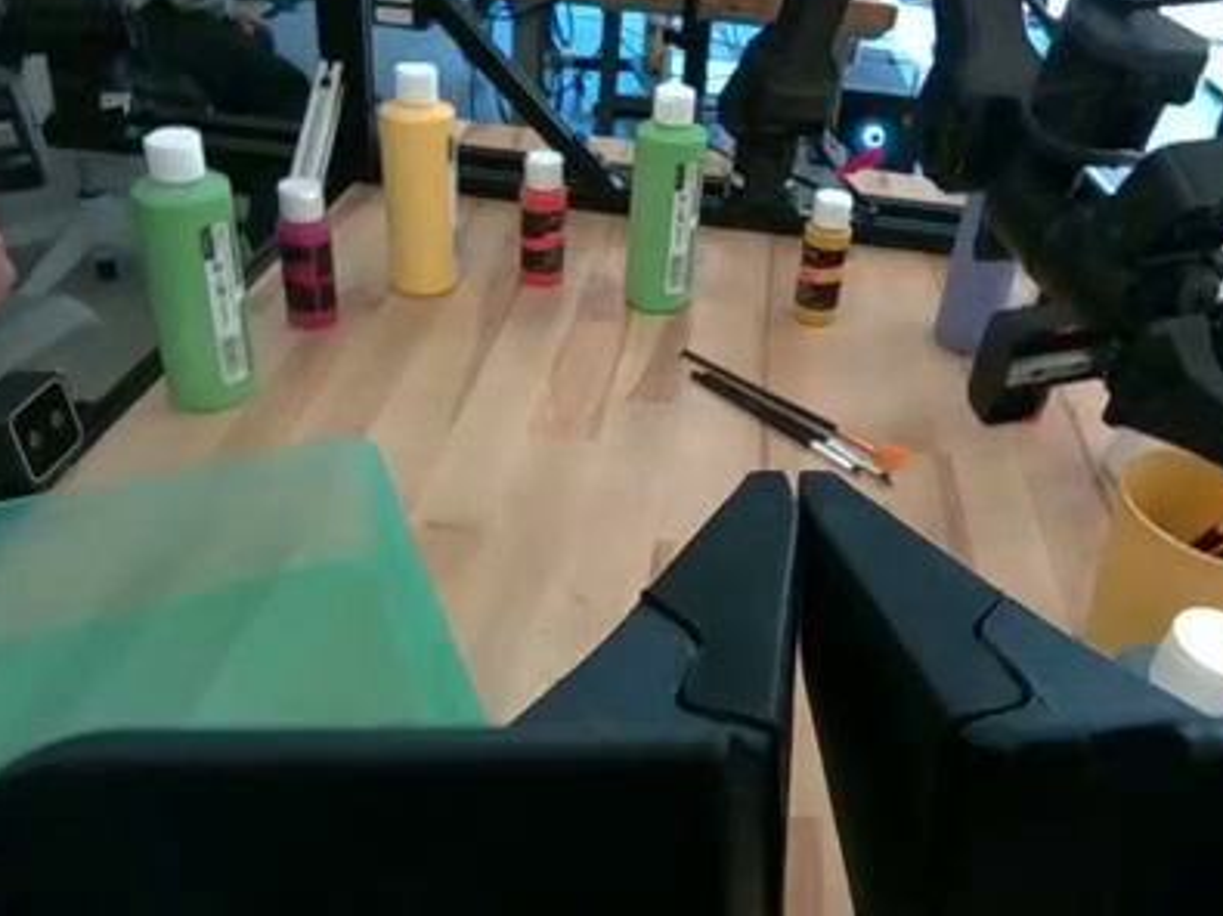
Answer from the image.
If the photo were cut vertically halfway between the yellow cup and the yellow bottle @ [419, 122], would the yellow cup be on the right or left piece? Right
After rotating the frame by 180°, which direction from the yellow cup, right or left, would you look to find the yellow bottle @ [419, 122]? Right
